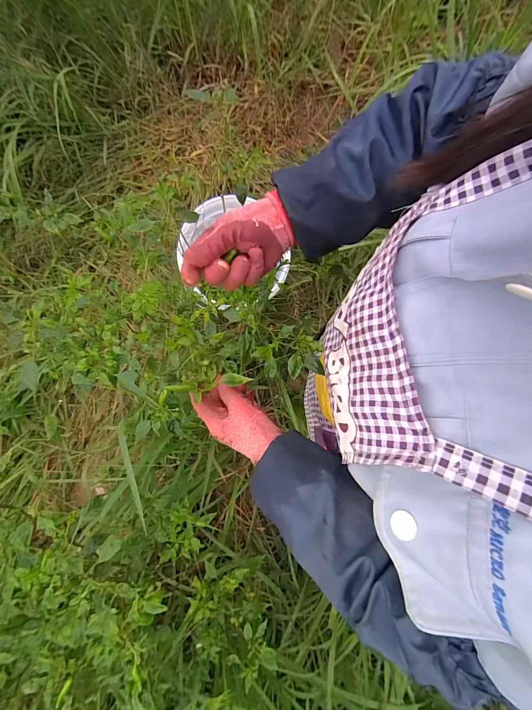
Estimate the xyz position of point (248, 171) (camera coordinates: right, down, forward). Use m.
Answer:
(-0.060, -0.647, 1.132)

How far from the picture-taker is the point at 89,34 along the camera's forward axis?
107.3 centimetres

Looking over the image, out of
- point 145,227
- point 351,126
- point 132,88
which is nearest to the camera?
point 351,126

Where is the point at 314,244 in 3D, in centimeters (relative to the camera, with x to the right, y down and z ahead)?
(5.5, -12.5, 36.1)

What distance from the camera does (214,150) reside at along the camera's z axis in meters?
1.13

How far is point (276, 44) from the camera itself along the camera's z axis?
3.856 ft

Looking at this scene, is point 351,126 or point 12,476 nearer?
point 351,126

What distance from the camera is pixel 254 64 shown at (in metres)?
1.24

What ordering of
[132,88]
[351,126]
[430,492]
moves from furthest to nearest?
[132,88] > [351,126] > [430,492]

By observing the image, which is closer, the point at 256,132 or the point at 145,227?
the point at 145,227

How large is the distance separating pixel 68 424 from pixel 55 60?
1240 millimetres

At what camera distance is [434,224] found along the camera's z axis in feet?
0.68

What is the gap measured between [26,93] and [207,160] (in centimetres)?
56.6

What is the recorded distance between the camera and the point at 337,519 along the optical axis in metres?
0.32

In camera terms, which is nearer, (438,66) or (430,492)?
(430,492)

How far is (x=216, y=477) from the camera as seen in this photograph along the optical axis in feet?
3.02

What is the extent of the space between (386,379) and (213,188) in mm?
1150

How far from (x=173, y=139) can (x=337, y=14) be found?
736 millimetres

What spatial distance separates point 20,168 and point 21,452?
101.9 centimetres

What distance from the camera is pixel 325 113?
1.23 m

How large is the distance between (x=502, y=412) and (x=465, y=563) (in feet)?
0.24

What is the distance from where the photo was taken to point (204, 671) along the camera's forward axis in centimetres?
72.0

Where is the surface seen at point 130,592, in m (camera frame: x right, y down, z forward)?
(-0.167, 0.292, 0.395)
